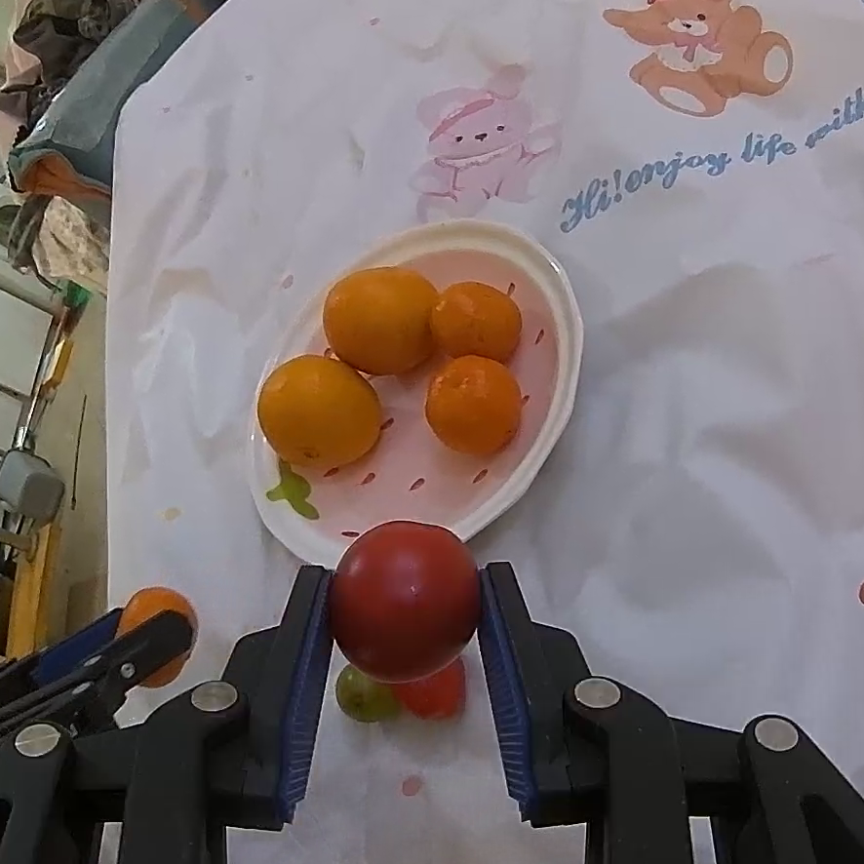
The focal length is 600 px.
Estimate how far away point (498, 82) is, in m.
0.37
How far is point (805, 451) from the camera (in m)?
0.18
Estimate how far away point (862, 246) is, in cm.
18.9
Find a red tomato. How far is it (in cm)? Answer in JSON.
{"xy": [404, 599], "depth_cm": 10.6}
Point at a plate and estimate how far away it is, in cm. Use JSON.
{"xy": [561, 329], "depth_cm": 26.0}
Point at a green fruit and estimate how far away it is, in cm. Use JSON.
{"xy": [360, 692], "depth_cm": 23.7}
